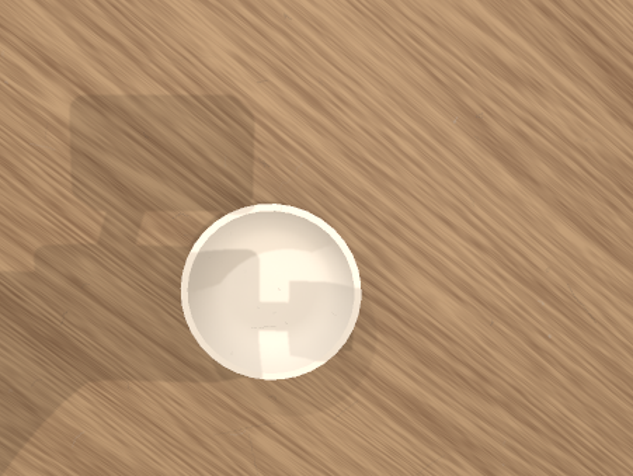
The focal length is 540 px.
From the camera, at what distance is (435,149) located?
24.6cm

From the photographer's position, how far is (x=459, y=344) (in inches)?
10.16

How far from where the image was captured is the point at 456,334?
0.257 m

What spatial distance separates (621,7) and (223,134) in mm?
180

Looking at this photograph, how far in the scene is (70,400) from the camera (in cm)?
25.7

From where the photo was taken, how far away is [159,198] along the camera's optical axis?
24.6 cm

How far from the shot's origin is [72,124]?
240 millimetres

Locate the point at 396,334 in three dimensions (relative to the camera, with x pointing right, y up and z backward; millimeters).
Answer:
(38, -46, -257)

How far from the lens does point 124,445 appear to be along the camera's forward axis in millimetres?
261

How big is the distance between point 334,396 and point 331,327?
40 mm

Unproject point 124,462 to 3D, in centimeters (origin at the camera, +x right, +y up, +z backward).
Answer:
(-9.6, -11.2, -26.2)

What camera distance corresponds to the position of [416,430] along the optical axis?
10.37 inches

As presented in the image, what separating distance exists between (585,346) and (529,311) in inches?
1.30

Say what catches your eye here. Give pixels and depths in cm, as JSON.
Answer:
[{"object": "bowl", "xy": [271, 291], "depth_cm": 24.8}]

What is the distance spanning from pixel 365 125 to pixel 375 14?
0.152 feet
